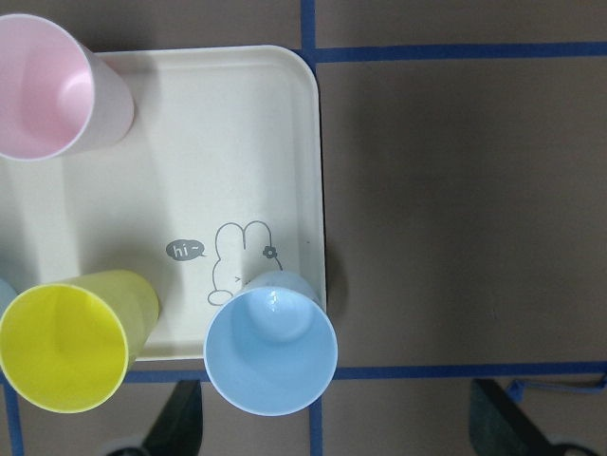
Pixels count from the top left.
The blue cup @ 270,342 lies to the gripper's left.
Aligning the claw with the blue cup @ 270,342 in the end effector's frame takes 3.8 centimetres left and 4.1 centimetres down.
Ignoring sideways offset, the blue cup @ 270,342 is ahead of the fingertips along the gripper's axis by 15.6 centimetres.
